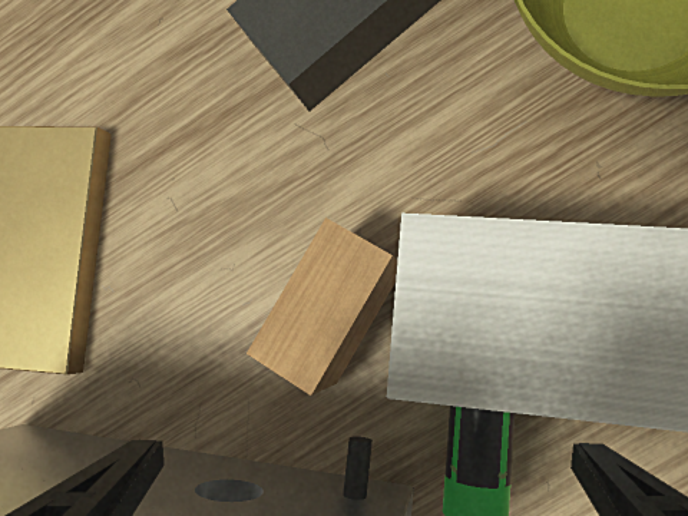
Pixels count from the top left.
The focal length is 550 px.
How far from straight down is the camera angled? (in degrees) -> About 14°.
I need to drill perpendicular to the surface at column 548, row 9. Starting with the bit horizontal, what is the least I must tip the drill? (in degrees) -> About 41°.
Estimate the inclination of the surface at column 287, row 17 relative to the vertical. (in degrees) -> About 90°.
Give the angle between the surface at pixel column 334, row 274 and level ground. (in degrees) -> About 0°.
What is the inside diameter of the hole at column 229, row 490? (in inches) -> About 0.7 inches.
